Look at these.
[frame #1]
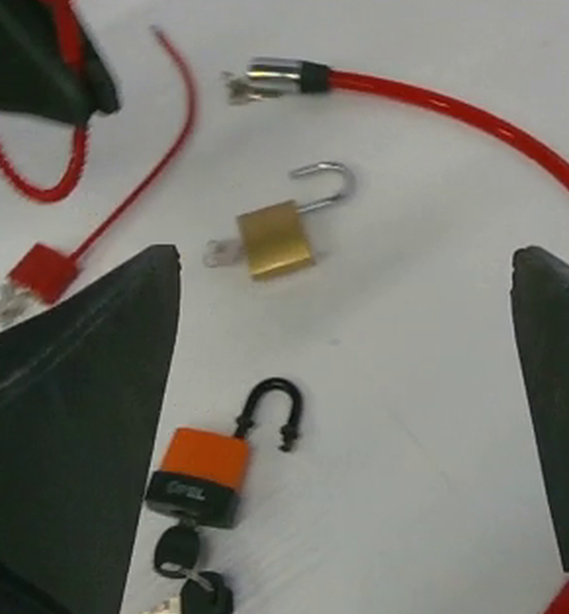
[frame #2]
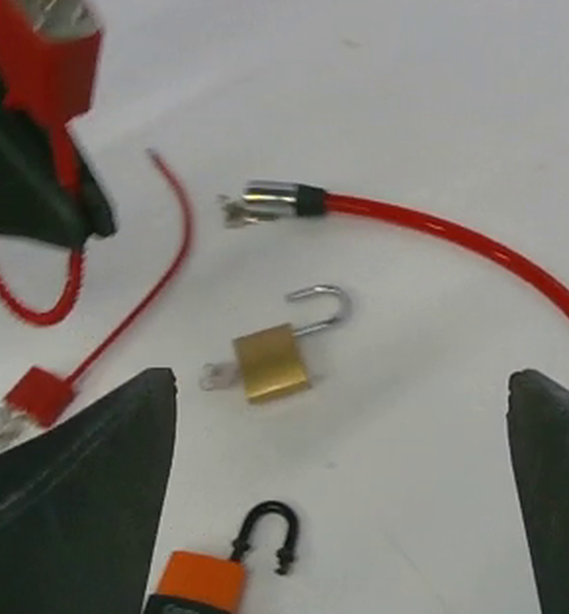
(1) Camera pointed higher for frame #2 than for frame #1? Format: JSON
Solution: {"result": "yes"}
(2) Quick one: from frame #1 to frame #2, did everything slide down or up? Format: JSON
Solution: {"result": "down"}
